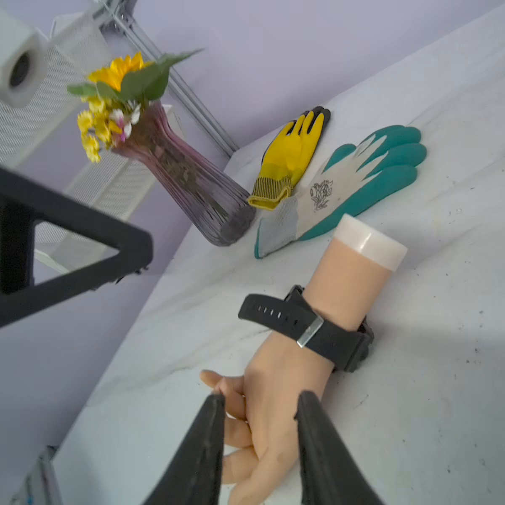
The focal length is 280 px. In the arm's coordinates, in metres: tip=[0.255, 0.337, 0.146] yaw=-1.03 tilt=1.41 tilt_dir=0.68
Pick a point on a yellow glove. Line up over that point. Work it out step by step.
Yellow glove: pixel (289, 153)
Going straight down, the gripper lands at: (413, 497)
Gap right in the picture ≈ -0.018 m
Gap up in the picture ≈ 0.428 m
Picture right, in the arm's axes = (cos(yaw), sin(yaw)) = (cos(-1.03), sin(-1.03)) = (0.515, -0.857)
Picture up, in the arm's axes = (-sin(yaw), cos(yaw)) = (0.857, 0.515)
Move = gap right × picture right + gap up × picture up = -0.018 × (0.515, -0.857) + 0.428 × (0.857, 0.515) = (0.358, 0.236) m
Goal = tip + move = (0.255, 0.337) + (0.358, 0.236) = (0.613, 0.573) m
Length of the move = √(0.358² + 0.236²) = 0.429 m
Already lined up (within 0.02 m)? 0.429 ≥ 0.02, so no
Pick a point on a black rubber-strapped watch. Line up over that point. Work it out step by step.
Black rubber-strapped watch: pixel (289, 316)
Going straight down, the gripper lands at: (413, 497)
Gap right in the picture ≈ -0.023 m
Gap up in the picture ≈ 0.084 m
Picture right, in the arm's axes = (cos(yaw), sin(yaw)) = (cos(-1.03), sin(-1.03)) = (0.515, -0.857)
Picture up, in the arm's axes = (-sin(yaw), cos(yaw)) = (0.857, 0.515)
Move = gap right × picture right + gap up × picture up = -0.023 × (0.515, -0.857) + 0.084 × (0.857, 0.515) = (0.060, 0.063) m
Goal = tip + move = (0.255, 0.337) + (0.060, 0.063) = (0.315, 0.400) m
Length of the move = √(0.060² + 0.063²) = 0.087 m
Already lined up (within 0.02 m)? 0.087 ≥ 0.02, so no
